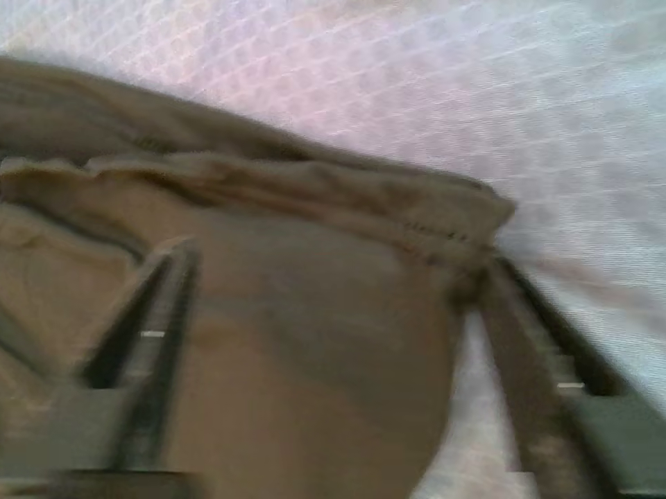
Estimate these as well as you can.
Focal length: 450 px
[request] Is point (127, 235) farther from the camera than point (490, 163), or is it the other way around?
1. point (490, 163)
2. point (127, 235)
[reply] 2
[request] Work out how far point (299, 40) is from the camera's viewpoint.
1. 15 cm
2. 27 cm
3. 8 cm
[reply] 1
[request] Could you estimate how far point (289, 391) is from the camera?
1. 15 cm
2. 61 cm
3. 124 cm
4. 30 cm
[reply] 1
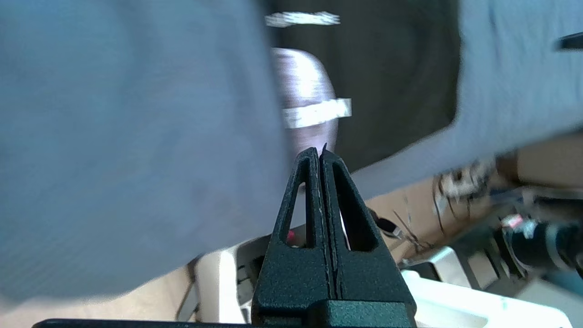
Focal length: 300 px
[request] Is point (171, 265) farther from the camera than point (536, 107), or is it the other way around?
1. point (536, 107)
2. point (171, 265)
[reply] 1
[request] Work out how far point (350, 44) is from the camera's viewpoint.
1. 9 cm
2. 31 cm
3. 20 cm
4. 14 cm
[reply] 2
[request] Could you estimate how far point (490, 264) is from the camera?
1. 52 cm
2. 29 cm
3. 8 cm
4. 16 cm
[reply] 1
